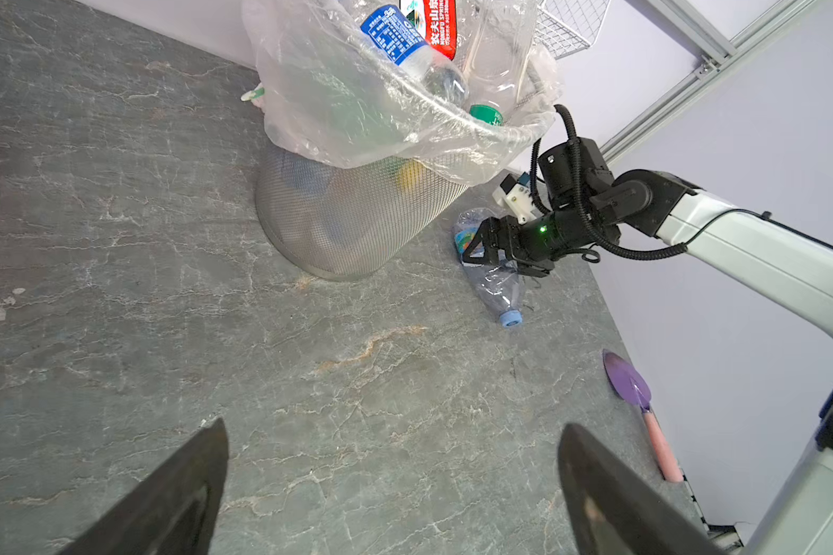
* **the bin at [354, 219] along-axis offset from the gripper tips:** 281 mm.
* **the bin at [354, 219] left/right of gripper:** Left.
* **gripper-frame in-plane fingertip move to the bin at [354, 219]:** Left: 29 mm; down: 56 mm.
